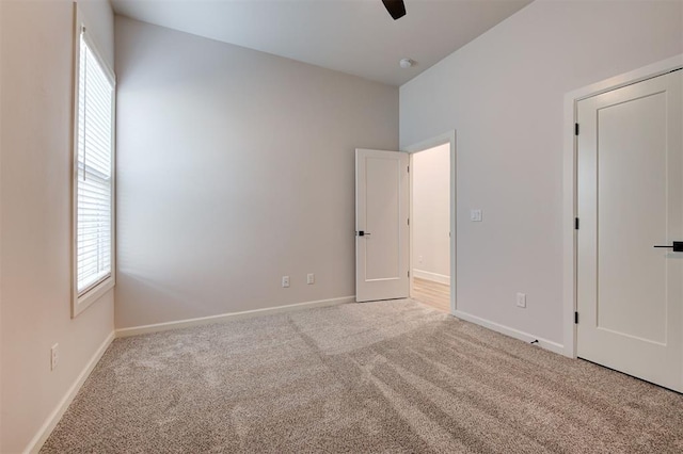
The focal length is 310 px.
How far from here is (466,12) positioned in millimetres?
2785

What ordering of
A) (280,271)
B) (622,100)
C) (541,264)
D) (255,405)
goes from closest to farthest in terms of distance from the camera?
(255,405)
(622,100)
(541,264)
(280,271)

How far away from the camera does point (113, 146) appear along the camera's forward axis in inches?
112

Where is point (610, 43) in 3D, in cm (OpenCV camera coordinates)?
(194, -133, 221)

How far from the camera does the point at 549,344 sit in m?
2.58

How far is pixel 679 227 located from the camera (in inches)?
76.0

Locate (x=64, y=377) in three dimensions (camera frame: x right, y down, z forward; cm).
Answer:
(-163, 89, 180)

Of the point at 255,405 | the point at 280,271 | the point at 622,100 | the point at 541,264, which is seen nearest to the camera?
the point at 255,405

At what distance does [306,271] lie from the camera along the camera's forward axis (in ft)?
12.5

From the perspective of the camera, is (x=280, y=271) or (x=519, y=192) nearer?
(x=519, y=192)

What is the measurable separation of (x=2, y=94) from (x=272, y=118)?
2.54m

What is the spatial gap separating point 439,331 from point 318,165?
7.77 ft

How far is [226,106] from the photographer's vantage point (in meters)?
3.37

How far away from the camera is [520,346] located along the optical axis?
8.69ft

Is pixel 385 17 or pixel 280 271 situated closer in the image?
pixel 385 17

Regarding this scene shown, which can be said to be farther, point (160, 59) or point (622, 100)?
point (160, 59)

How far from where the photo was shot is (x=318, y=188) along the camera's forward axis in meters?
3.88

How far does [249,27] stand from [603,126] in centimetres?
322

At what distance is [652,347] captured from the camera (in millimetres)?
2037

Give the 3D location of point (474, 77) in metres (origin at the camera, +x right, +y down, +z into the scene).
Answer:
(1.41, -1.59, 3.25)

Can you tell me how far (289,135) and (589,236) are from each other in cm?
310

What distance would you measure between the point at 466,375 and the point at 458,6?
10.0 feet

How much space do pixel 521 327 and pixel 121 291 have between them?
12.4ft
